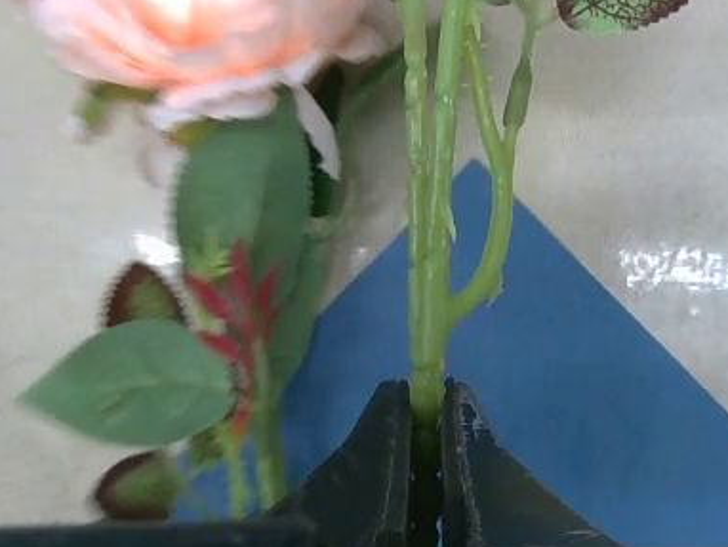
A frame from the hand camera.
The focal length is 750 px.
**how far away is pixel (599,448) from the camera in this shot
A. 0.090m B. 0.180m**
B.

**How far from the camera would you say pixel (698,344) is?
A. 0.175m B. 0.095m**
A.

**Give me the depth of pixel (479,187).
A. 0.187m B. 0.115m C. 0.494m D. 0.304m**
A.

